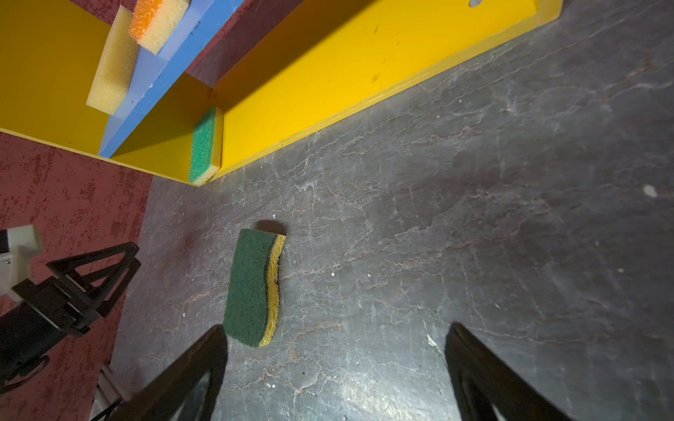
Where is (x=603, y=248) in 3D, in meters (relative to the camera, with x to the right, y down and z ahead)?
(0.144, 0.021, 0.125)

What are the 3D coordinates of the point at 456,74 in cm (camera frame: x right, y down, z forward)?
(10.1, -10.0, 19.2)

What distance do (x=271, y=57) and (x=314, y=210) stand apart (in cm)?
23.8

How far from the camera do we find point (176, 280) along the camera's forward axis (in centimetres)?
42.9

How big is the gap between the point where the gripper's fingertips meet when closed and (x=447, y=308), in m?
0.10

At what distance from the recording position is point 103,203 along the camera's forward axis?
617mm

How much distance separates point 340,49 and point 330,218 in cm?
17.6

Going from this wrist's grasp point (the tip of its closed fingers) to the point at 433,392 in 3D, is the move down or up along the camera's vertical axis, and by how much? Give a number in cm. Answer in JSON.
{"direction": "down", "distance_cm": 6.5}

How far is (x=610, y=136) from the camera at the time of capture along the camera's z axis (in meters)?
0.13

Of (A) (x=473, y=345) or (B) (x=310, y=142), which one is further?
(B) (x=310, y=142)

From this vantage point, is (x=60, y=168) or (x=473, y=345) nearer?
(x=473, y=345)

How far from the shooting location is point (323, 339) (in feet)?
0.71

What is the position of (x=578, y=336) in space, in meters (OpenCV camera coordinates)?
(0.129, 0.064, 0.124)

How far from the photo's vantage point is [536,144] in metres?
0.15

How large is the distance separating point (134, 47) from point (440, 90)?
1.213ft

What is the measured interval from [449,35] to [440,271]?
6.85 inches

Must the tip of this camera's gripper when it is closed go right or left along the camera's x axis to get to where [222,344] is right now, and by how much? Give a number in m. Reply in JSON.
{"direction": "left", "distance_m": 0.044}

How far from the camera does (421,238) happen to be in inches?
7.20

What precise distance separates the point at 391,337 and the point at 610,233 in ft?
0.46

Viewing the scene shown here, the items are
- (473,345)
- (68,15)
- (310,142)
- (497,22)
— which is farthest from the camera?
(68,15)

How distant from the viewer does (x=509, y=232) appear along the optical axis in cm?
15.1

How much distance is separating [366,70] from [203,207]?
1.147 ft

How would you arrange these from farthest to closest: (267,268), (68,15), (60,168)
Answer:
(60,168)
(68,15)
(267,268)

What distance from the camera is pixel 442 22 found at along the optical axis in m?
0.20

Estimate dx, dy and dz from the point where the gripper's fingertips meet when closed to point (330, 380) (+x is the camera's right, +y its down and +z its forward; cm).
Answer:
(-0.2, 9.0, 11.0)

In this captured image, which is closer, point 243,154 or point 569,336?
point 569,336

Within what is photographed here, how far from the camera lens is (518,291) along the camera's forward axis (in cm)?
14.2
